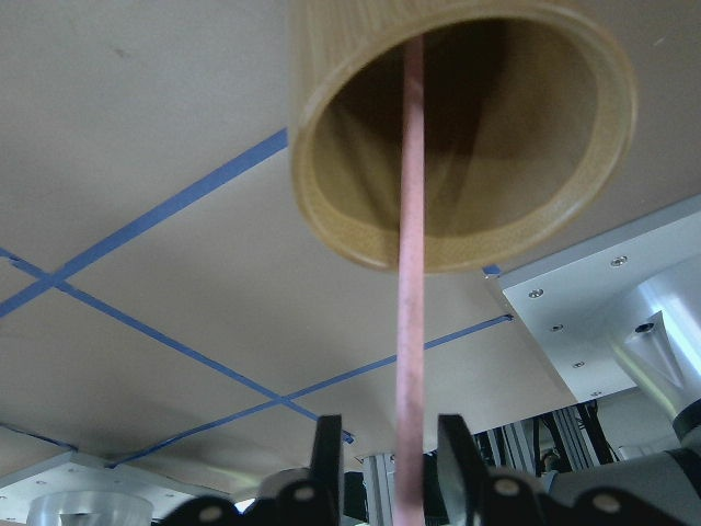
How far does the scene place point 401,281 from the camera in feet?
0.460

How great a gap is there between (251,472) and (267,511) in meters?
0.596

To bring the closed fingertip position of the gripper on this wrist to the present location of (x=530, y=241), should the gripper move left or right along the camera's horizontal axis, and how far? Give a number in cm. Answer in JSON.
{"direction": "right", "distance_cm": 4.0}

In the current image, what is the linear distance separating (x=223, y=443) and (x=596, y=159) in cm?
54.1

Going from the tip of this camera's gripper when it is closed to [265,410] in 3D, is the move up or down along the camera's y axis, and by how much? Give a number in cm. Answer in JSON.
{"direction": "down", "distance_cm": 9.2}

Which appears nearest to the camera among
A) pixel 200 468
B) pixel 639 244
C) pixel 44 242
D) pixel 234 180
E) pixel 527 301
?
pixel 234 180

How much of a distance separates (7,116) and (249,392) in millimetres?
318

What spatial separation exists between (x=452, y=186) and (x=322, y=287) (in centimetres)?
21.3

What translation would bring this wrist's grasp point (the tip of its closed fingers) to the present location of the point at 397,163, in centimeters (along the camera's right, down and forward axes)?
(0.3, -9.0, 0.5)

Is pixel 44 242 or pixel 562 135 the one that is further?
pixel 44 242

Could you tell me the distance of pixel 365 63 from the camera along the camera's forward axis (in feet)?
0.328

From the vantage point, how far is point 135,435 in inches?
21.14

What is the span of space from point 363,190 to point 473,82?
5.7 cm

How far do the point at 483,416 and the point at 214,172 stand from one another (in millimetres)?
441

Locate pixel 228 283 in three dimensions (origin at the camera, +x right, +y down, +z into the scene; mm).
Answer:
(-86, 14, 353)

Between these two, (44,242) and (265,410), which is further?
(265,410)

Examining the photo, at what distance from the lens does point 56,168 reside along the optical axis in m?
0.266

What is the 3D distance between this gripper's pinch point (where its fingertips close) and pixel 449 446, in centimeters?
2.6

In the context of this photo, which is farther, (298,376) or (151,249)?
(298,376)

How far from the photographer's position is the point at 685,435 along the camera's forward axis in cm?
35.2

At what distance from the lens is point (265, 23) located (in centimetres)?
21.8

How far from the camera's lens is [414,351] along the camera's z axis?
0.136m

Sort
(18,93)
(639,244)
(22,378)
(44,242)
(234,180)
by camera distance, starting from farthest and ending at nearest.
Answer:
(22,378) → (639,244) → (44,242) → (234,180) → (18,93)

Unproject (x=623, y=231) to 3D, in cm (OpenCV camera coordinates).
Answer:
(18.3, -2.1, 34.4)

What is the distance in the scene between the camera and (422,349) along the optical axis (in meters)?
0.138

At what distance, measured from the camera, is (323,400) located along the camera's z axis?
511 mm

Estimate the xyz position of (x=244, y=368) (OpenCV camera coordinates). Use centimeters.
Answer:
(-9.5, 9.3, 44.8)
